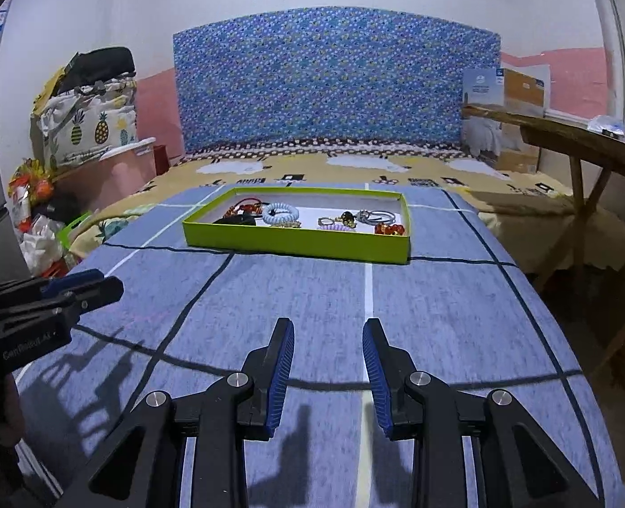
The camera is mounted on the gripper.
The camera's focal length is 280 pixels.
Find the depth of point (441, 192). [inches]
About 19.2 in from the camera.
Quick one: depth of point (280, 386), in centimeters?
8.6 cm.
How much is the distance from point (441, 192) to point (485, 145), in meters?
It comes to 0.974 m.
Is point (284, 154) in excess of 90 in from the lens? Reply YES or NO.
NO
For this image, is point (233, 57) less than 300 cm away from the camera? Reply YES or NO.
YES
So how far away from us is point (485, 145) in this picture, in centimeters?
111.2 cm or so.
